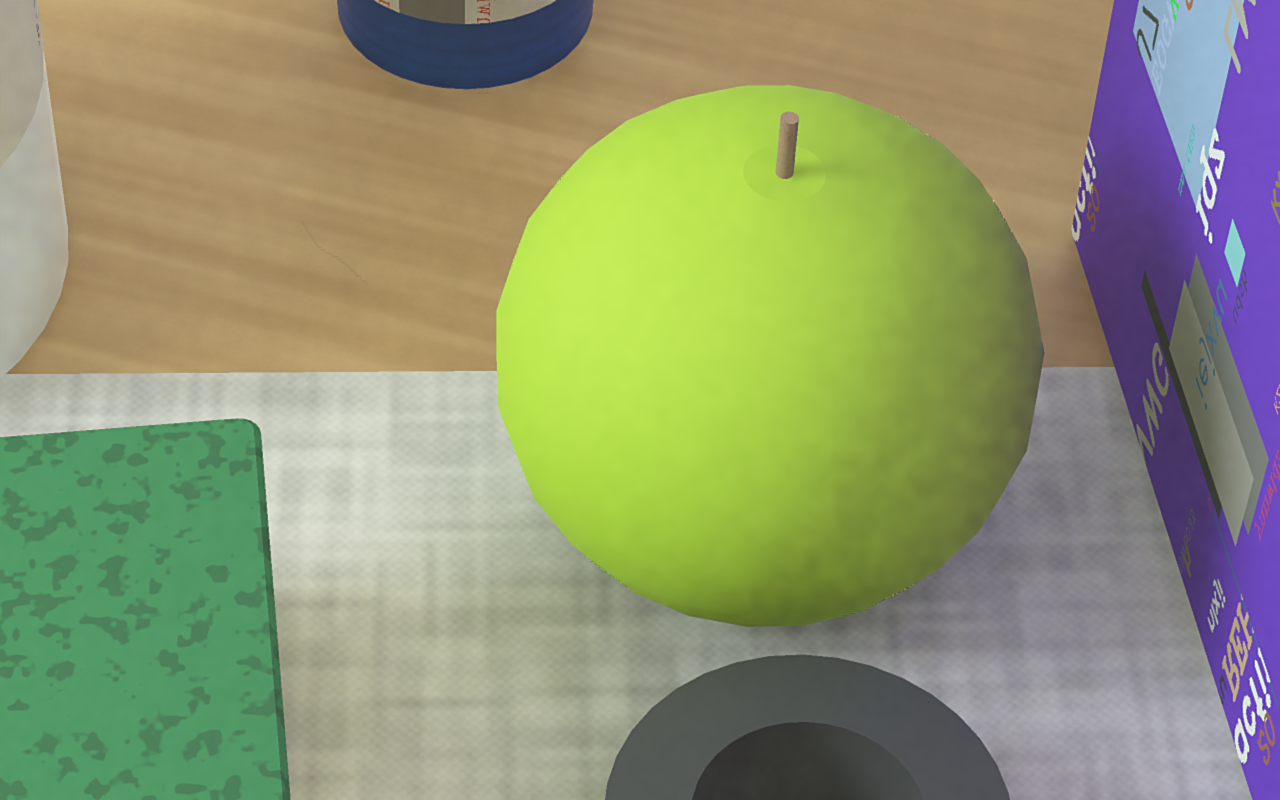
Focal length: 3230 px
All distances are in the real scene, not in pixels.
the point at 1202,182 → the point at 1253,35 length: 3.4 centimetres.
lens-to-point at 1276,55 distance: 42.5 centimetres.
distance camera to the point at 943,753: 44.3 centimetres.
